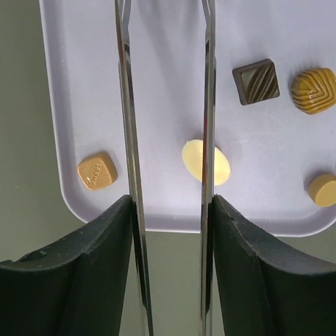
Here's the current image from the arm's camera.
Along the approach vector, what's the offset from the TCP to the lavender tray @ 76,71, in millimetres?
approximately 103 millimetres
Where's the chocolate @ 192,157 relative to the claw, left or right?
right
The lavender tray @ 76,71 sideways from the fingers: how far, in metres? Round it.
left: 0.07 metres
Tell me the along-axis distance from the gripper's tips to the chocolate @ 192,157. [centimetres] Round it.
approximately 6 centimetres
